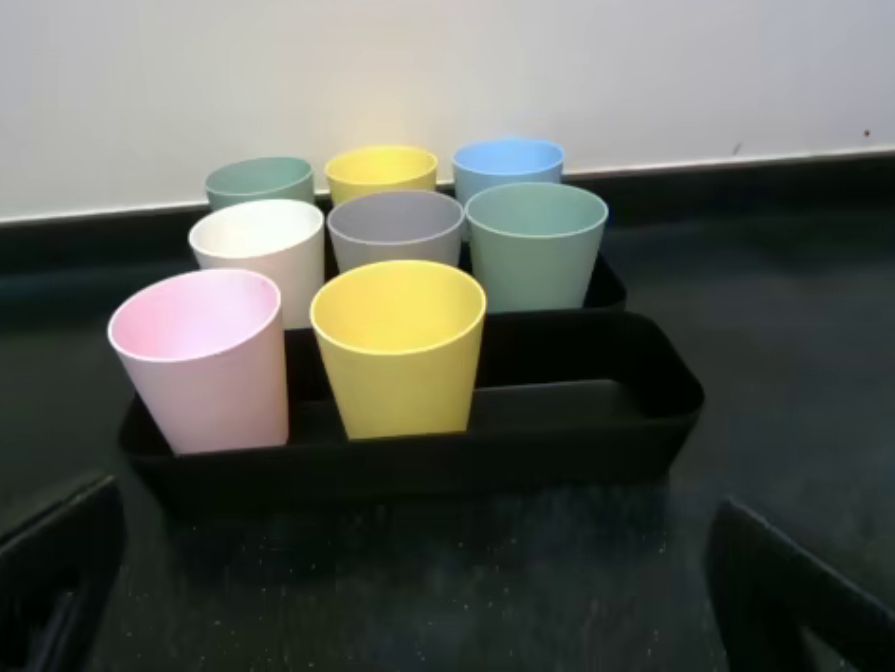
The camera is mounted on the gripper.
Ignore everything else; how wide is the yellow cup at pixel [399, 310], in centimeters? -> 6.1 cm wide.
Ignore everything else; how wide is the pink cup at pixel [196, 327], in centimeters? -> 6.3 cm wide.
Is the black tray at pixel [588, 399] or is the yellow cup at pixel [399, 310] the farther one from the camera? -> The farther one is the black tray.
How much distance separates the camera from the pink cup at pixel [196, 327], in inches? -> It's 11.1 in away.
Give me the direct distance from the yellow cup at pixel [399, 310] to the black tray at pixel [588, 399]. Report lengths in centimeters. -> About 12.0 cm apart.
